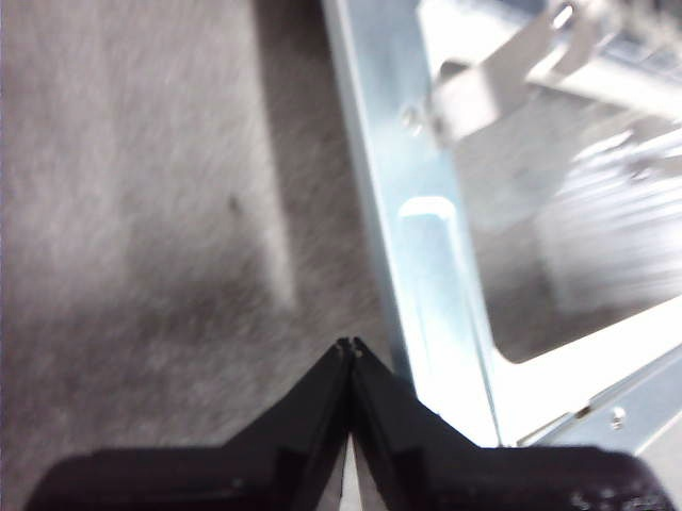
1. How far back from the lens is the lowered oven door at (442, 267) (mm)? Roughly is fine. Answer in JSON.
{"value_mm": 119}
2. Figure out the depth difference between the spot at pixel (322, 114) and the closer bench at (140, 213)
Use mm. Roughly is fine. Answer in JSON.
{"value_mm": 47}
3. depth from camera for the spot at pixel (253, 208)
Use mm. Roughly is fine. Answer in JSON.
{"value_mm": 155}
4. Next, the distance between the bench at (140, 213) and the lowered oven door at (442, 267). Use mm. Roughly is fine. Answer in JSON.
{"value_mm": 82}
